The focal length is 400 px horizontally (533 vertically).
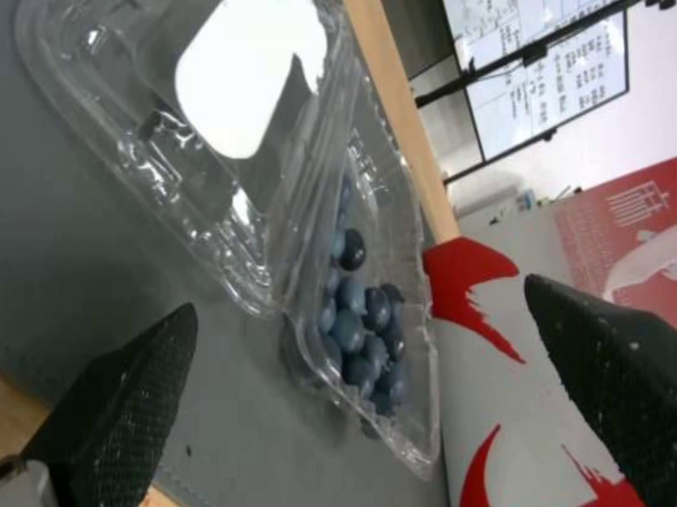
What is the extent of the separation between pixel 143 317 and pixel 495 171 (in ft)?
10.16

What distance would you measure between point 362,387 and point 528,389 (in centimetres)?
21.6

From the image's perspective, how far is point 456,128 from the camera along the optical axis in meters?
2.93

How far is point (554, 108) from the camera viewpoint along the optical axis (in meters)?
2.48

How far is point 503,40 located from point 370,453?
8.101 feet

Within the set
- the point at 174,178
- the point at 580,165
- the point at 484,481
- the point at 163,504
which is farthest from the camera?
the point at 580,165

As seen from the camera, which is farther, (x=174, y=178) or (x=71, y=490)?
(x=174, y=178)

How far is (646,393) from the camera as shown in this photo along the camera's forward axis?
0.245 feet

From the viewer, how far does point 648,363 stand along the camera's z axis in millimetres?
76

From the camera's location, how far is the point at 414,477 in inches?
11.16

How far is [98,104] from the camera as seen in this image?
119 millimetres

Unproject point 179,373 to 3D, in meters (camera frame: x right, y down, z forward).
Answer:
(-0.043, 0.025, 0.105)

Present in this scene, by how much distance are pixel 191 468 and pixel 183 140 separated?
3.47 inches

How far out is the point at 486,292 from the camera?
38.8 cm

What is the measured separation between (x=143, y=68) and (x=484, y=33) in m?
2.49

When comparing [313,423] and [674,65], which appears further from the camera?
[674,65]

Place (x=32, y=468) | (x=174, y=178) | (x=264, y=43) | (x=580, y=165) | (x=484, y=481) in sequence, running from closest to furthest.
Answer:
(x=32, y=468)
(x=174, y=178)
(x=264, y=43)
(x=484, y=481)
(x=580, y=165)

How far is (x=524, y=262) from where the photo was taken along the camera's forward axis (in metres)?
0.38

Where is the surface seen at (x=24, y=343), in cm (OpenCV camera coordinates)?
(-7.2, 1.6, 8.7)

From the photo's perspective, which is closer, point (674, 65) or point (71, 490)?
point (71, 490)

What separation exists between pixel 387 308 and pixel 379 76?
0.33 m

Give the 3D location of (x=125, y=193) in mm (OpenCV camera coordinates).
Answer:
(-66, -14, 120)

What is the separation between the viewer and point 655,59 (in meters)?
2.35
